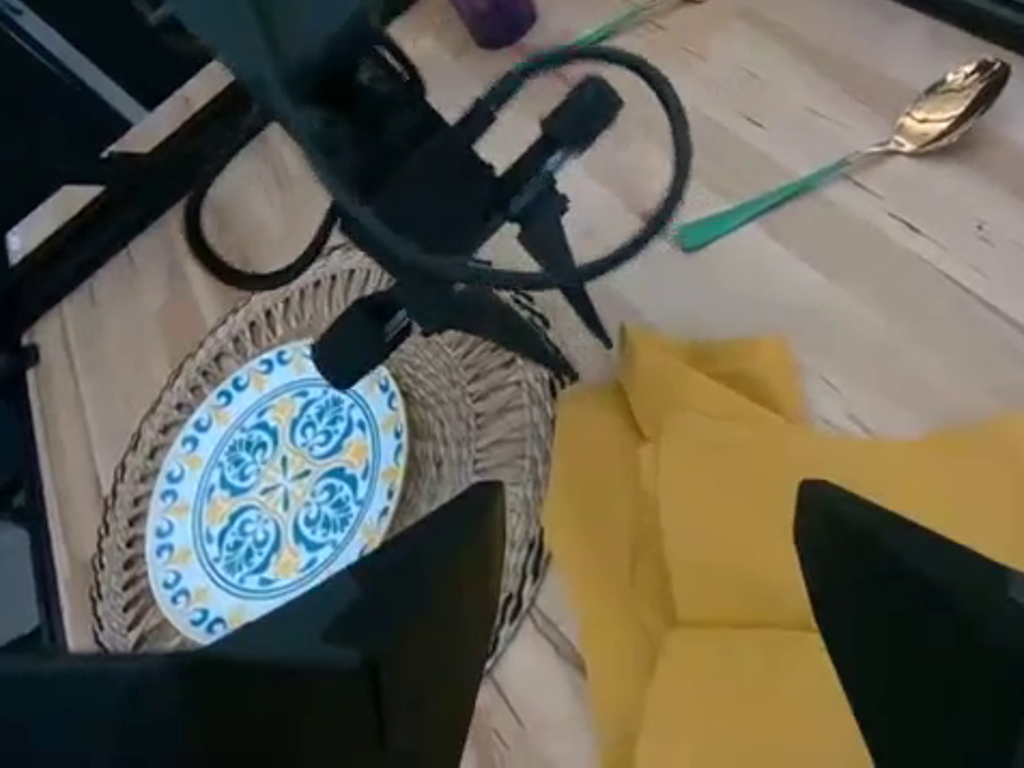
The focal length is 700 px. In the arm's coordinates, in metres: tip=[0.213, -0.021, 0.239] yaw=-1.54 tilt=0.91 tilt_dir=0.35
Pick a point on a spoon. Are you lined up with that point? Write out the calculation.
Spoon: at (958, 97)
Spot straight below the gripper: (814, 668)
Offset right in the picture ≈ 0.124 m
Offset up in the picture ≈ 0.288 m
Picture right, in the arm's axes = (cos(yaw), sin(yaw)) = (cos(-1.54), sin(-1.54)) = (0.031, -1.000)
Picture up, in the arm's axes = (-sin(yaw), cos(yaw)) = (1.000, 0.031)
Move = offset right × picture right + offset up × picture up = 0.124 × (0.031, -1.000) + 0.288 × (1.000, 0.031) = (0.292, -0.115) m
New position = tip + move = (0.213, -0.021) + (0.292, -0.115) = (0.505, -0.136) m
Length of the move = √(0.292² + (-0.115)²) = 0.314 m
Lined up (within 0.02 m)? 0.314 ≥ 0.02, so no
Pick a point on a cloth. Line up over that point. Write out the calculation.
Cloth: at (691, 446)
Spot straight below the gripper: (814, 668)
Offset right in the picture ≈ -0.046 m
Offset up in the picture ≈ 0.112 m
Picture right, in the arm's axes = (cos(yaw), sin(yaw)) = (cos(-1.54), sin(-1.54)) = (0.031, -1.000)
Picture up, in the arm's axes = (-sin(yaw), cos(yaw)) = (1.000, 0.031)
Move = offset right × picture right + offset up × picture up = -0.046 × (0.031, -1.000) + 0.112 × (1.000, 0.031) = (0.111, 0.049) m
New position = tip + move = (0.213, -0.021) + (0.111, 0.049) = (0.324, 0.028) m
Length of the move = √(0.111² + 0.049²) = 0.121 m
Already lined up (within 0.02 m)? 0.121 ≥ 0.02, so no
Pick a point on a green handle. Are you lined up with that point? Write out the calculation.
Green handle: at (695, 233)
Spot straight below the gripper: (814, 668)
Offset right in the picture ≈ -0.033 m
Offset up in the picture ≈ 0.257 m
Picture right, in the arm's axes = (cos(yaw), sin(yaw)) = (cos(-1.54), sin(-1.54)) = (0.031, -1.000)
Picture up, in the arm's axes = (-sin(yaw), cos(yaw)) = (1.000, 0.031)
Move = offset right × picture right + offset up × picture up = -0.033 × (0.031, -1.000) + 0.257 × (1.000, 0.031) = (0.256, 0.041) m
New position = tip + move = (0.213, -0.021) + (0.256, 0.041) = (0.469, 0.020) m
Length of the move = √(0.256² + 0.041²) = 0.259 m
Lined up (within 0.02 m)? 0.259 ≥ 0.02, so no
